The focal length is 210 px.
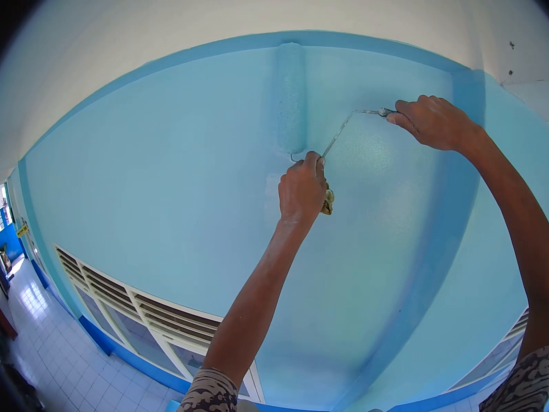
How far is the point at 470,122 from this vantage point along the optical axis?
16.8 centimetres

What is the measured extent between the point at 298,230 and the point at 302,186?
0.231ft

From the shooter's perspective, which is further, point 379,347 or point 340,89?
point 379,347

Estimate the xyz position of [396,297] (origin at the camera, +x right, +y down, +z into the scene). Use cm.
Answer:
(37.3, 28.2, 52.6)

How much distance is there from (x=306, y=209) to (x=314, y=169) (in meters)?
0.07

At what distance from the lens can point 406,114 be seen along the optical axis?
0.828ft

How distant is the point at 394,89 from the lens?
364 mm

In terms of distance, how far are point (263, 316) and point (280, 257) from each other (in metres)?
0.10

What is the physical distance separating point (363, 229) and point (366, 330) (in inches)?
16.36

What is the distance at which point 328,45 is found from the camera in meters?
0.32

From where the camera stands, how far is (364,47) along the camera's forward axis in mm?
310

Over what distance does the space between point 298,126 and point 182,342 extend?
48.31 inches

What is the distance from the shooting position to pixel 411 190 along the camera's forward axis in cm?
41.6

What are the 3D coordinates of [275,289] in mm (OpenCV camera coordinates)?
(0, 126, 303)

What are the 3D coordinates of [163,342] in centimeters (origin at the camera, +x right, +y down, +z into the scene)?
(-73.3, 85.2, 100.2)

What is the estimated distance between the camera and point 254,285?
0.30 meters

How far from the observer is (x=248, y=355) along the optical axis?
26.8cm

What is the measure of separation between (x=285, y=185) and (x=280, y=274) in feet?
0.48

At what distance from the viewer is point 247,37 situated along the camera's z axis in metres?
0.31
